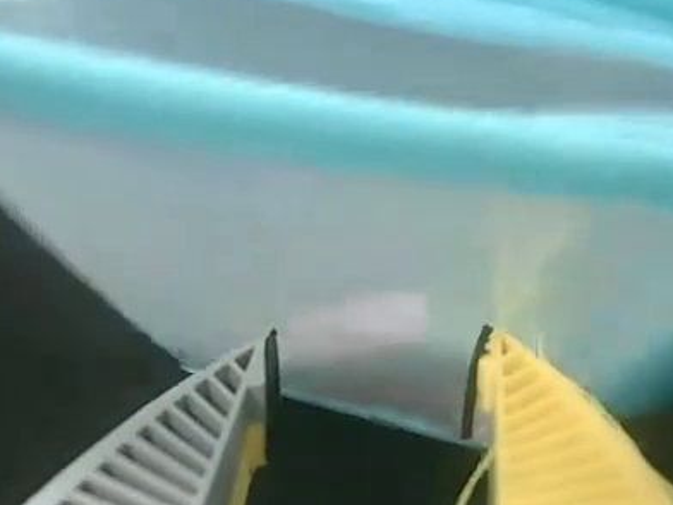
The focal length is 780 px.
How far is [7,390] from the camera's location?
0.928 ft

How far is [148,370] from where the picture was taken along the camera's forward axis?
289 mm

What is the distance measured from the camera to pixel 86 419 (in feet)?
0.896

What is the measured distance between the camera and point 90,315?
0.306 metres
